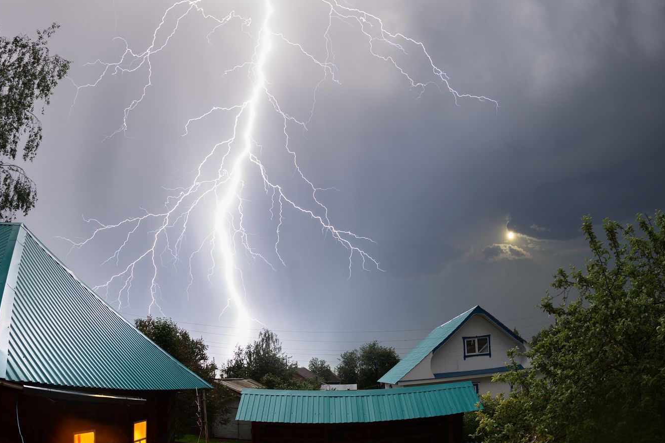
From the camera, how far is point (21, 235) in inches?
428

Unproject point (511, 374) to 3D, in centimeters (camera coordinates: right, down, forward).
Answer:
(311, 265, 861)

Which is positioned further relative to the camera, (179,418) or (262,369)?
(262,369)

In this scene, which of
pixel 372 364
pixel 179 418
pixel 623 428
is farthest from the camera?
pixel 372 364

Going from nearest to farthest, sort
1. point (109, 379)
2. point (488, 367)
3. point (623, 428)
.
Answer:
point (623, 428)
point (109, 379)
point (488, 367)

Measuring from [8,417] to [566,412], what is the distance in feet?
26.7

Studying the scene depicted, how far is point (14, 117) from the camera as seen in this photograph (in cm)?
1914

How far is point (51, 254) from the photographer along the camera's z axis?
470 inches

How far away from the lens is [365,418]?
1120cm

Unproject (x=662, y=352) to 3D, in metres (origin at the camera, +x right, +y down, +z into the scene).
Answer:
(4.67, 1.85, 7.05)

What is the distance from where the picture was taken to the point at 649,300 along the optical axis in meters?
7.04

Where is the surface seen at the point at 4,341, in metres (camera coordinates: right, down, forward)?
(-4.68, 1.71, 7.02)

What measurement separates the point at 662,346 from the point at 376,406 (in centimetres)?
630

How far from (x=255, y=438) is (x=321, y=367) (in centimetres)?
3719

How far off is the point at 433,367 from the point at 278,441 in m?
13.0

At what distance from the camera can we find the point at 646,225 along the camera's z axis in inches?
333

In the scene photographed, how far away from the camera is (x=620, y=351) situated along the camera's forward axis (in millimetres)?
7276

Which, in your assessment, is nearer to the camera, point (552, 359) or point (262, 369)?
point (552, 359)

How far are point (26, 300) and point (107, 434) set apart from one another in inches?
122

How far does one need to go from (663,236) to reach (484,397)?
4578 mm

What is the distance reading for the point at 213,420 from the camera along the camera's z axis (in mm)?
22070

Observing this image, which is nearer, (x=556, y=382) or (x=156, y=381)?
(x=556, y=382)

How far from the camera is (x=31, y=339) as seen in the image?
25.8ft
